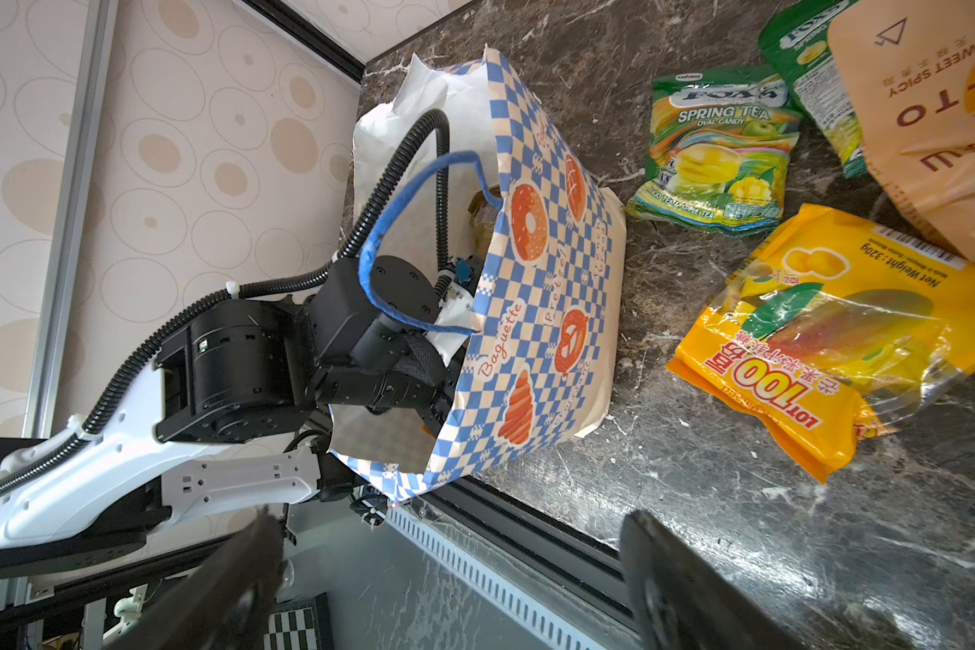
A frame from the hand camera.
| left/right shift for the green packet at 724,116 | 25.1 centimetres to the right |
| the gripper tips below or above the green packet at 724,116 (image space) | below |
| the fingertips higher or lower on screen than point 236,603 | higher |
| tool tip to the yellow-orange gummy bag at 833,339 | 32.5 centimetres |
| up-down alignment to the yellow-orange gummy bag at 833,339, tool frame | 4.1 centimetres down |
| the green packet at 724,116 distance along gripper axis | 31.3 centimetres |
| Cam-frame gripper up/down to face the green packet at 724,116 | up |
